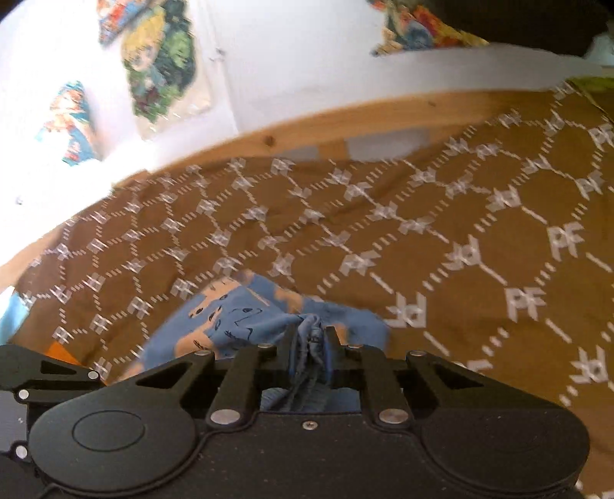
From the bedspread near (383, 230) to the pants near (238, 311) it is 193 mm.
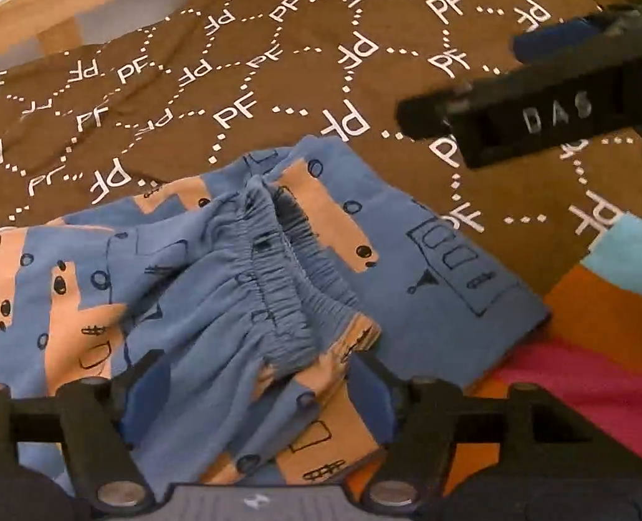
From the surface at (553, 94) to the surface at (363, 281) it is 129 mm.
